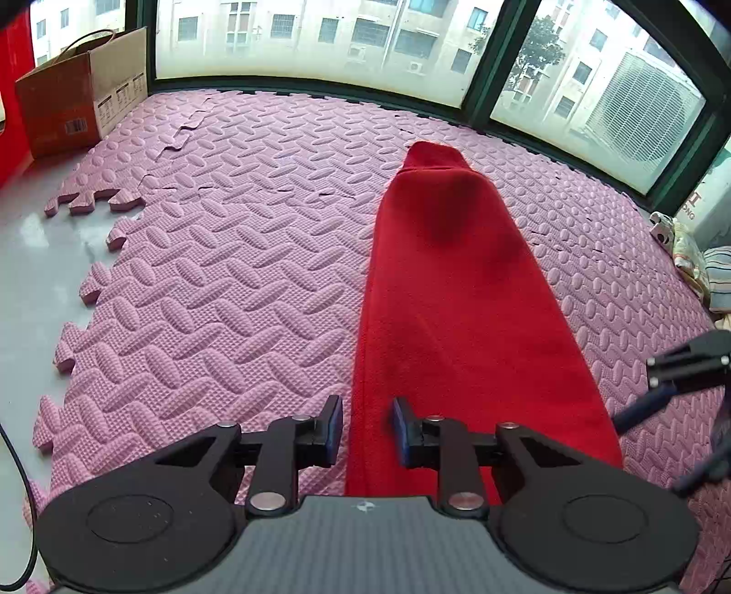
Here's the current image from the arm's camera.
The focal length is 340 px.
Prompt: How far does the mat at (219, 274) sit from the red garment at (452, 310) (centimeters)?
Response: 15.6 centimetres

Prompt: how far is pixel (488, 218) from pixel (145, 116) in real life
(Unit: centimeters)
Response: 46.7 centimetres

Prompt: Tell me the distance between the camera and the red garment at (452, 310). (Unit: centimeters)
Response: 19.7 centimetres

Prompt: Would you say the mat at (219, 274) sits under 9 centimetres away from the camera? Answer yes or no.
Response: no

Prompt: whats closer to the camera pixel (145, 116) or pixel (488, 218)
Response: pixel (488, 218)

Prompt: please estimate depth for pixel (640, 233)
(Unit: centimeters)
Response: 49.1 centimetres

